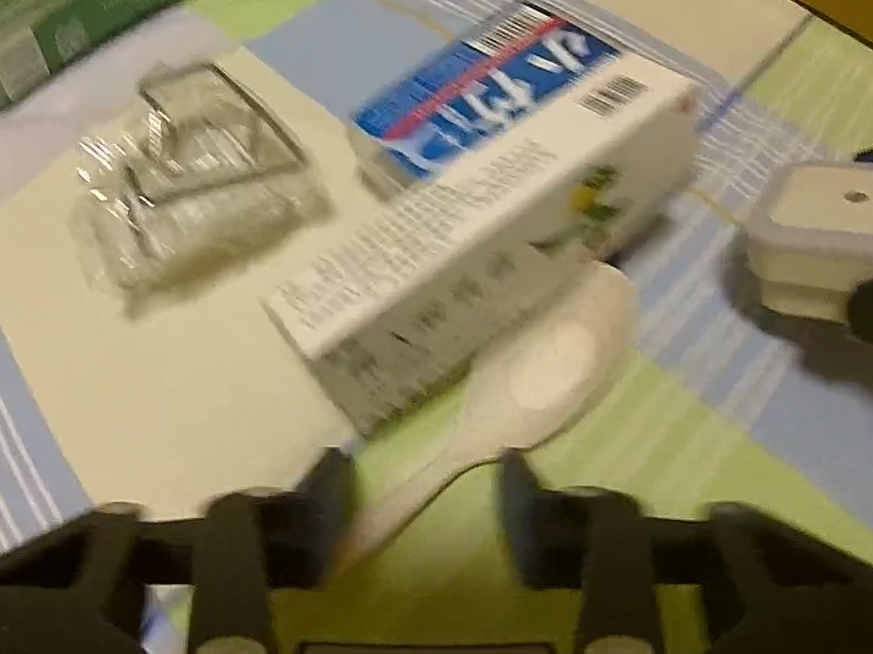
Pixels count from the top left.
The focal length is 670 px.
distance the cardboard box at 386,313 to the white spoon at 529,385 (cm) ... 5.1
farther of the cardboard box at 386,313 and the white spoon ... white spoon
the cardboard box at 386,313 width (cm) ... 4.3
